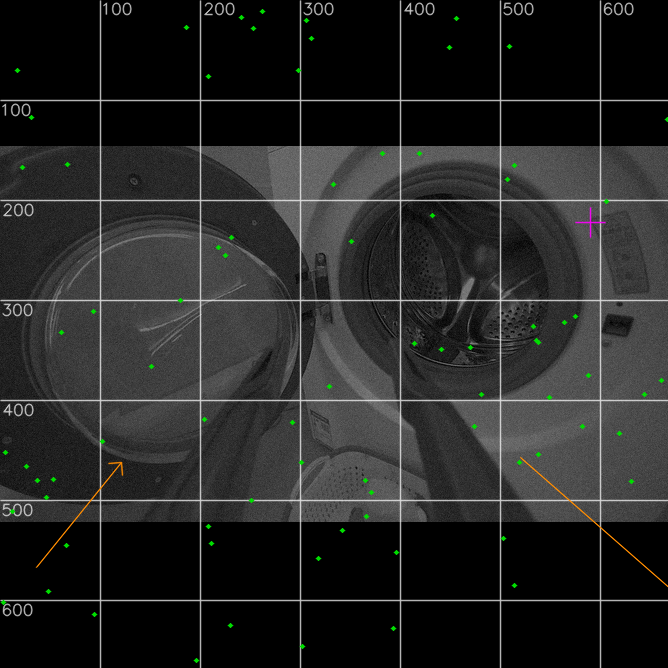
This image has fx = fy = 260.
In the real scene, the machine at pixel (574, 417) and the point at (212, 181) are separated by 22.4 inches, point to point.
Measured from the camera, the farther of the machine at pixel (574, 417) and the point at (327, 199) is the point at (327, 199).
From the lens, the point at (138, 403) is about 14.9 inches away.
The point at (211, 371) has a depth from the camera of 16.6 inches.
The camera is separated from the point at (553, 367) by 12.1 inches.
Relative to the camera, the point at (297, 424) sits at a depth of 33.8 inches.
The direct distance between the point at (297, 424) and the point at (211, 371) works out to 19.9 inches.
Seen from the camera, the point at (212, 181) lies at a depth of 13.7 inches.
